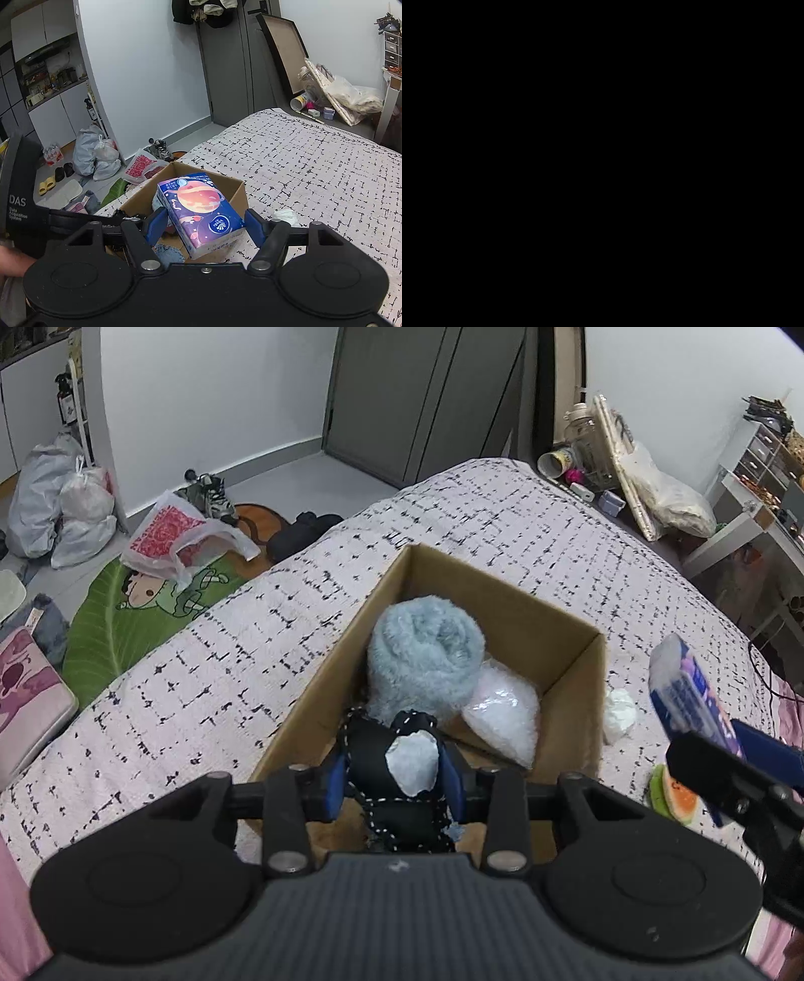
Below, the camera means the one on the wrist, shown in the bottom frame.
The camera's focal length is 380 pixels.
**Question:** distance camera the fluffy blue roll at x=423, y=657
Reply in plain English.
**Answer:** Close to 222 mm.

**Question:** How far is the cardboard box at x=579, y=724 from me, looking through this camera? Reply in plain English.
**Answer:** That's 215 mm.

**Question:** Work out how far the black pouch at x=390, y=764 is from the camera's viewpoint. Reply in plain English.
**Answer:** Roughly 134 mm from the viewpoint.

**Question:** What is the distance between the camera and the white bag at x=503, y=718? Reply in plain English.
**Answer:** 247 mm from the camera.

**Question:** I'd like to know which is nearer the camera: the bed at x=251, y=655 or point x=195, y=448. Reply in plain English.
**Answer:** The bed at x=251, y=655 is the nearer one.

